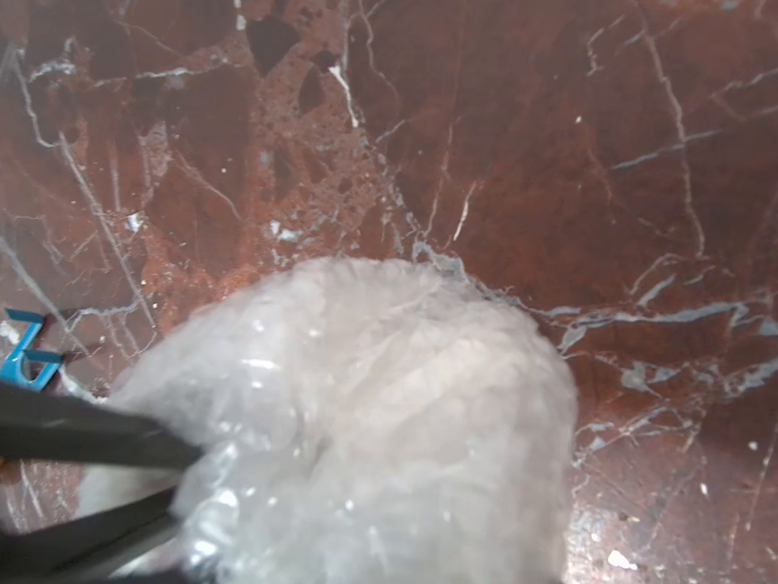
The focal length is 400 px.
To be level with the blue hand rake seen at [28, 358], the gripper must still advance 0.187 meters.
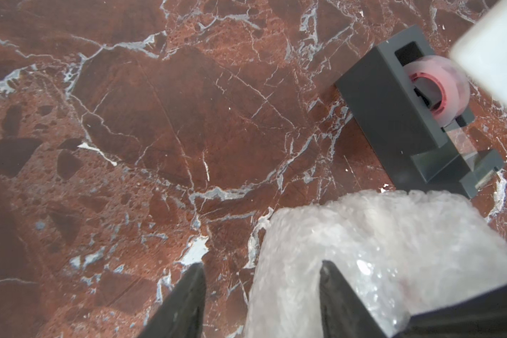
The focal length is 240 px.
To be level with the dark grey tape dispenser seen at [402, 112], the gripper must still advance 0.098 meters.
